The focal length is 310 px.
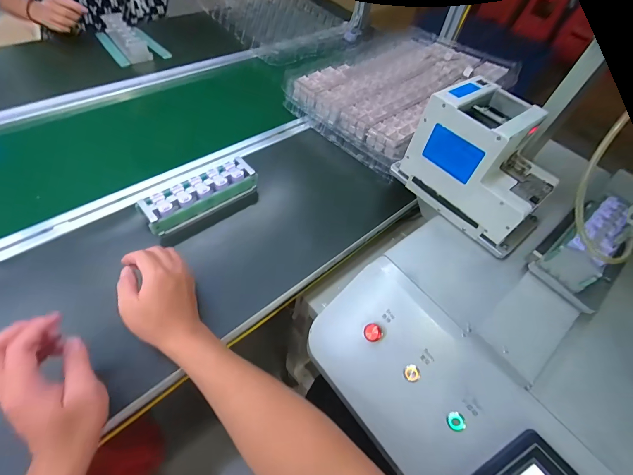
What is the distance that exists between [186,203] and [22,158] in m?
0.503

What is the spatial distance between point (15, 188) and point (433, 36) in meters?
1.249

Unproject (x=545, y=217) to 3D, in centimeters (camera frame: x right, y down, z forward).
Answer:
(42.7, -3.8, 57.2)

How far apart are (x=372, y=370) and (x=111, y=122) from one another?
81.9 cm

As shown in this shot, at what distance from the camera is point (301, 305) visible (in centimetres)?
58.6

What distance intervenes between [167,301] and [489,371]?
400 mm

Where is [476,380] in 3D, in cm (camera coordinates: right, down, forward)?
(19.7, 17.6, 37.8)

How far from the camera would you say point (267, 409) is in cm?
32.5

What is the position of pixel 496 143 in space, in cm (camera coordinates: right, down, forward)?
(24.1, -12.6, 41.2)

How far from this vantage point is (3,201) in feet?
2.311

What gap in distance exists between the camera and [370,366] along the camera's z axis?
429 millimetres

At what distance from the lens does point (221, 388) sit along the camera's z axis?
1.148 feet

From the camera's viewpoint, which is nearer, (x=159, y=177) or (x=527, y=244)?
(x=527, y=244)

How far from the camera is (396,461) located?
398 millimetres

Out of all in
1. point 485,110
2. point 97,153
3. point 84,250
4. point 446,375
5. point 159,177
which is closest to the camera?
point 446,375

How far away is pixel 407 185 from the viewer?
55.1 cm

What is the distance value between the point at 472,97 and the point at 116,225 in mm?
613

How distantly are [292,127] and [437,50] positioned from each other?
54.7 centimetres

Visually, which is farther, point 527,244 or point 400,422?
point 527,244

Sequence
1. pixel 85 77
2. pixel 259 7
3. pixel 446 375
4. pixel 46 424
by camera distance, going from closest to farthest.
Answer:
pixel 46 424 < pixel 446 375 < pixel 85 77 < pixel 259 7

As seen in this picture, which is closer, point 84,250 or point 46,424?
point 46,424

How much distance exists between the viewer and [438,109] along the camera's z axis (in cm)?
45.5

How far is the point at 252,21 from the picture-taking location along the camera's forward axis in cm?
106.8
